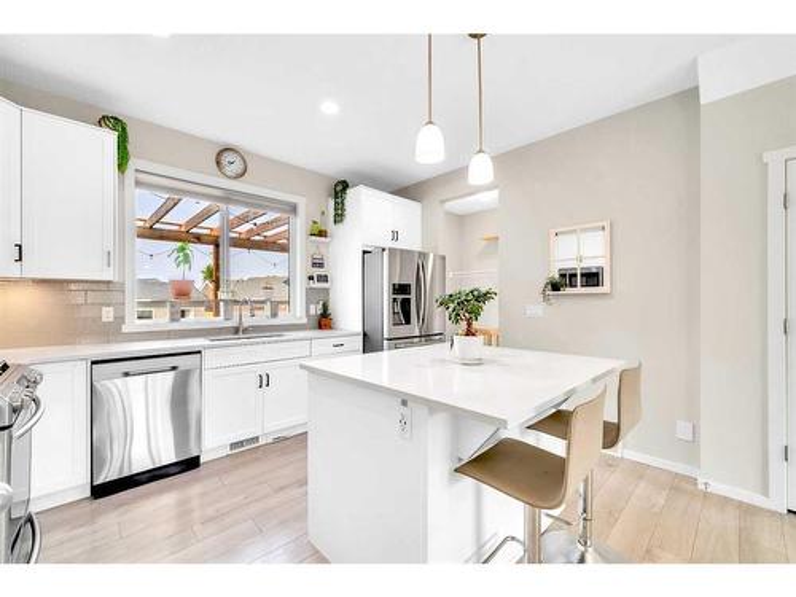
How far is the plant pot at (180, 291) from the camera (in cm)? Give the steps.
Edge pixels: (170, 288), (193, 288)
True size: about 20.6 cm
Size in pixels = 193 - 170 = 23 px
Focal length: about 360 px
Depth = focal length * true size / size in pixels = 360 * 20.6 / 23 = 322.4 cm
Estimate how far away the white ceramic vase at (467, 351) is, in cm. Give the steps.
Edge pixels: (451, 349), (484, 349)
True size: about 16.0 cm
Size in pixels = 484 - 451 = 33 px
Depth = focal length * true size / size in pixels = 360 * 16.0 / 33 = 174.5 cm
